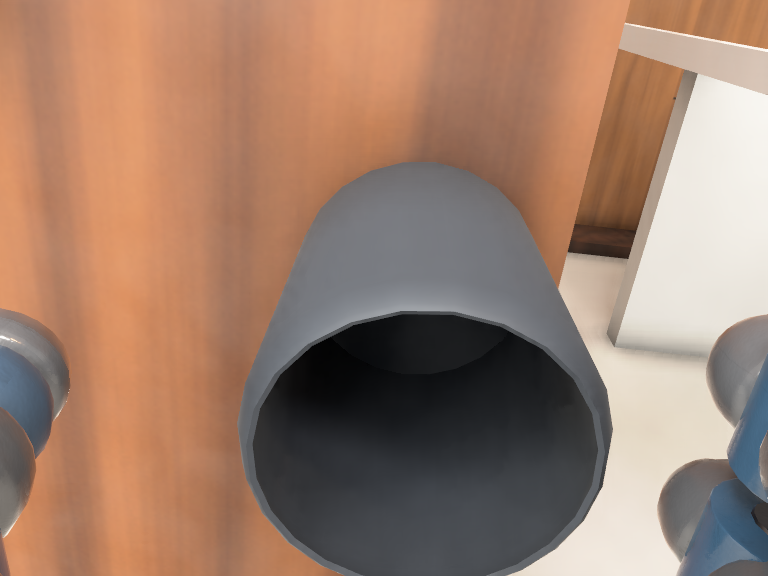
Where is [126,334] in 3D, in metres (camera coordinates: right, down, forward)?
(-0.079, 0.014, 0.196)

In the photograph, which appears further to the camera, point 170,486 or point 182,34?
point 170,486

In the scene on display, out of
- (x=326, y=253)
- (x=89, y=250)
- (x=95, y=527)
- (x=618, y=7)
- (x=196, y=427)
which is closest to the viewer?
(x=326, y=253)

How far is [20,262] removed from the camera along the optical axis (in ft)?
0.612

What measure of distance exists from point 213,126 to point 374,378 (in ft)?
0.275

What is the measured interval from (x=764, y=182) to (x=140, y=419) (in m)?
0.606

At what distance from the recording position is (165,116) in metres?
0.167

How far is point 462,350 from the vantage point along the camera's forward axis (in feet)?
0.626

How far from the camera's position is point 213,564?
0.238 m

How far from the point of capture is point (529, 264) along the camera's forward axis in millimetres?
123

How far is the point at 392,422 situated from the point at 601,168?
87.2cm

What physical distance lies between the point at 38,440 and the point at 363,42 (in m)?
0.114

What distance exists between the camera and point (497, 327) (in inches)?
7.36

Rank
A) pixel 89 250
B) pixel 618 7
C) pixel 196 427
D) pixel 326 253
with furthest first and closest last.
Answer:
1. pixel 196 427
2. pixel 89 250
3. pixel 618 7
4. pixel 326 253

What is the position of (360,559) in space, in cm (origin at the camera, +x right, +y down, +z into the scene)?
(-0.5, 5.5, 13.0)

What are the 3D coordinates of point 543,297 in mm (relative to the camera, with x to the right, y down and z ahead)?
(28, 2, 110)

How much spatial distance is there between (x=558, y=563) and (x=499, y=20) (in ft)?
1.202

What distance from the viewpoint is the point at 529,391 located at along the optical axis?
158 mm

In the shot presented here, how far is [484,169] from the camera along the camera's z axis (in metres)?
0.170

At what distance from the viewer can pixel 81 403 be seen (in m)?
0.208

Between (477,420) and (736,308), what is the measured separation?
599 mm

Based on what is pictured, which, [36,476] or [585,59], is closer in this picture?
[585,59]

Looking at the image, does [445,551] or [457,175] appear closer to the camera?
[445,551]
